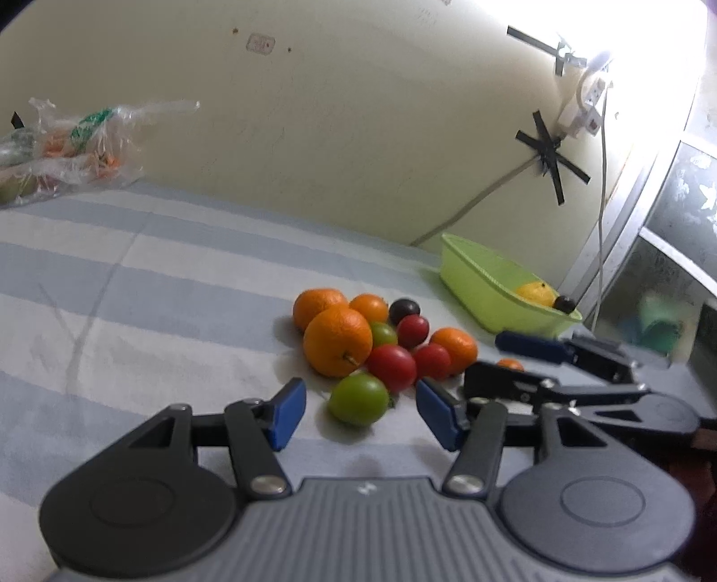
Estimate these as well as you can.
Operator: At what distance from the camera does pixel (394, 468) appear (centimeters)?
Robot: Roughly 15.9 centimetres from the viewpoint.
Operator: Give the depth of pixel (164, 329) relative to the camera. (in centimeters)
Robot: Somewhere near 17.3 centimetres.
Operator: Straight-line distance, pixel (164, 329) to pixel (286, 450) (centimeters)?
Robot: It's about 10.3 centimetres.
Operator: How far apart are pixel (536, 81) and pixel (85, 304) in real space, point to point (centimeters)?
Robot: ~64.6 centimetres
